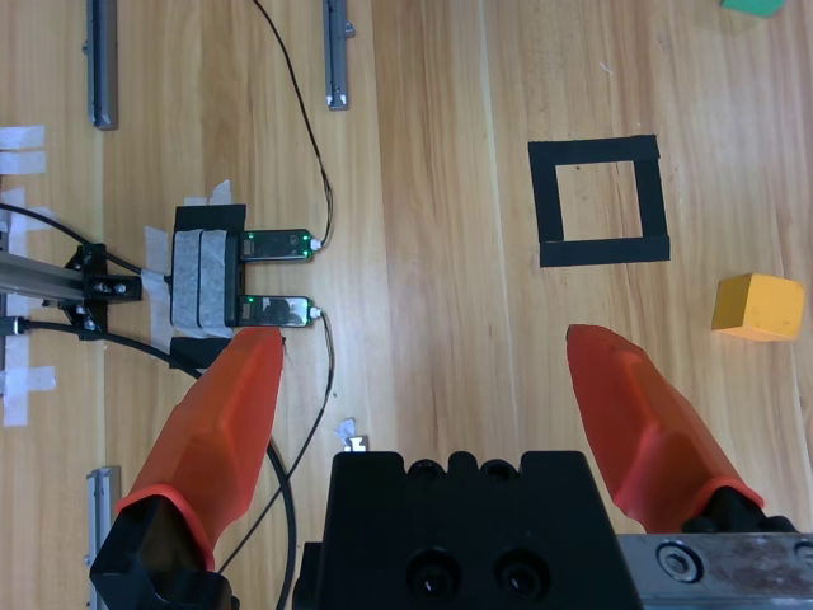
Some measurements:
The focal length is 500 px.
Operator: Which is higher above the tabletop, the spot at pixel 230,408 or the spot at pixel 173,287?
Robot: The spot at pixel 230,408.
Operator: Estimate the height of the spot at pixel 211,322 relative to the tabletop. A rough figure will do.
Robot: 2 centimeters.
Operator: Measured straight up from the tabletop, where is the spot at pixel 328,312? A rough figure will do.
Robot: 0 centimeters.
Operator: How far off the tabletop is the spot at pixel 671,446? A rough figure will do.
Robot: 28 centimeters.
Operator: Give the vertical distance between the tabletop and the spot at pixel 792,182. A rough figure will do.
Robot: 0 centimeters.
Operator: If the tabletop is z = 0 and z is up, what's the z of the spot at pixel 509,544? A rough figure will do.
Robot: 31 centimeters.
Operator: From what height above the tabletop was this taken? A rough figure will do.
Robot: 38 centimeters.
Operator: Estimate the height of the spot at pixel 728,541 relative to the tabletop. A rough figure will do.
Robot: 31 centimeters.
